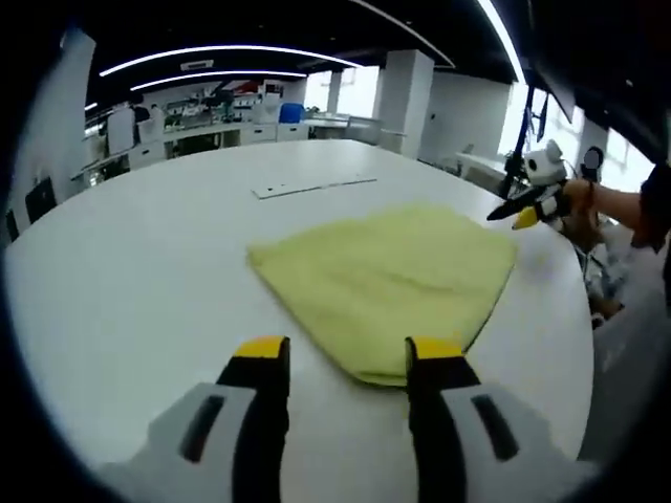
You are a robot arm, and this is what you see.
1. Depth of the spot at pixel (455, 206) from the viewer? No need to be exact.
18 in
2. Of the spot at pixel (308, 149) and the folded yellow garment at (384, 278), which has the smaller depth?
the folded yellow garment at (384, 278)
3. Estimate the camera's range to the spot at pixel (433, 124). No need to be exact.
171 in
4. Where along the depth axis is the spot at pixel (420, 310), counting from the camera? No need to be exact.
8 in
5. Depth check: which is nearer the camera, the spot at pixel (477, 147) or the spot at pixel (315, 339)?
the spot at pixel (315, 339)
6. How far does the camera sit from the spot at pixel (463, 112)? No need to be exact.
147 in
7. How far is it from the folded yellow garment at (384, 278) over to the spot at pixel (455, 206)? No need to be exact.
14 in
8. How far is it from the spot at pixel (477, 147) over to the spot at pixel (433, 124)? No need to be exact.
47 in
